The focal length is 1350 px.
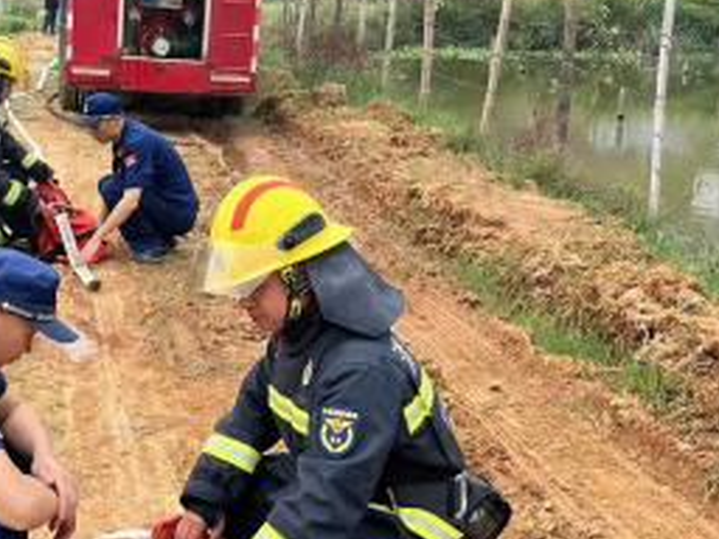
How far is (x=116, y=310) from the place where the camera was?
7.97m

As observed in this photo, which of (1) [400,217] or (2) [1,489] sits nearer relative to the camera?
(2) [1,489]

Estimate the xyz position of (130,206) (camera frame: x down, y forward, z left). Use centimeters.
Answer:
(-40, 853, 145)

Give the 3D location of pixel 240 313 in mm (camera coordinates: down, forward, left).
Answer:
(258, 8031, 711)

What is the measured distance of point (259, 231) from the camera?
11.6 ft

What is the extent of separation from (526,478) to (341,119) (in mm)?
9342

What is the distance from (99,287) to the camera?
834 centimetres

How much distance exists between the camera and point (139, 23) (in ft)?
47.7

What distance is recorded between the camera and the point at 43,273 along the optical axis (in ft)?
11.4

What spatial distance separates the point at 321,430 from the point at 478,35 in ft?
76.0

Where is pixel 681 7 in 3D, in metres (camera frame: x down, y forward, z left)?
(-4.77, 26.16, -5.79)

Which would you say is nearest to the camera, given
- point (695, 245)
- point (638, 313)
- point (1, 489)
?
point (1, 489)

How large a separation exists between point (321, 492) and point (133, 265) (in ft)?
18.7

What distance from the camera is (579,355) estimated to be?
24.3ft

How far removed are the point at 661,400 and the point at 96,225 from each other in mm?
4224

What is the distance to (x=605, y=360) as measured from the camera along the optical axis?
24.0 feet

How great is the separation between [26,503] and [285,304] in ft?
2.85

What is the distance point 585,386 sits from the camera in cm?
689

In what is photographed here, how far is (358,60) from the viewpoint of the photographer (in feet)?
62.1

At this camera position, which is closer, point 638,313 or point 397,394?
point 397,394

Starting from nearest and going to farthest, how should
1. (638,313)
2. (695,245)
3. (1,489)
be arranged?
(1,489) < (638,313) < (695,245)

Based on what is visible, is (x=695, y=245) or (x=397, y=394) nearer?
(x=397, y=394)

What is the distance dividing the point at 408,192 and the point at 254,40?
4.12 metres
